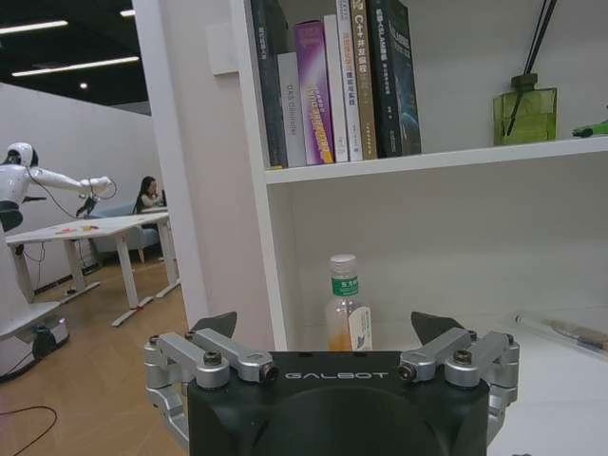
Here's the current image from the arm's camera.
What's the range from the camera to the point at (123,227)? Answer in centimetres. Maybe 293.7 centimetres.
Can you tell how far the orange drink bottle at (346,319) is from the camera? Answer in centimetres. 55.3 centimetres.
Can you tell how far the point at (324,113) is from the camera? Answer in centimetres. About 54.5 centimetres from the camera.
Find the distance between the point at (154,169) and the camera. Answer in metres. 5.727 metres.
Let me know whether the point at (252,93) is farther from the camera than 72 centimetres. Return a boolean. False
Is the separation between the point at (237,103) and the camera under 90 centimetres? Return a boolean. True
